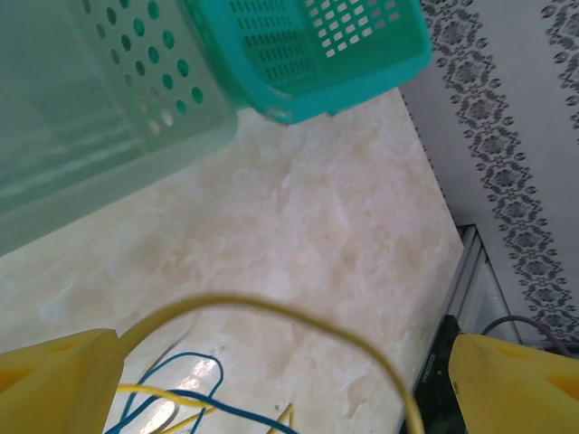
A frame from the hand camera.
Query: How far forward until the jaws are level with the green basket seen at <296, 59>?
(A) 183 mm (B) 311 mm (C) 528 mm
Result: B
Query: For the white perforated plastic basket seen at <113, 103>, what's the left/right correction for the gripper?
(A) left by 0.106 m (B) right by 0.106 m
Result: A
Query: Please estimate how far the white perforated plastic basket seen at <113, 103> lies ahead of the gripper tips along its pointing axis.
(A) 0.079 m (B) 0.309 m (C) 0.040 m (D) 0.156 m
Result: D
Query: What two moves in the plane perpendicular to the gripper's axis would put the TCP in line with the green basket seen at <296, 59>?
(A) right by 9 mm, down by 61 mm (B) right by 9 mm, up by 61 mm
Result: B
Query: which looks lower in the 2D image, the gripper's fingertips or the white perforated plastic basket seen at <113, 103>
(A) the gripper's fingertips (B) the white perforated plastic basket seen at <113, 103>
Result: A
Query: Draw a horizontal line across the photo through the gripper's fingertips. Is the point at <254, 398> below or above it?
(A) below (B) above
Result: A
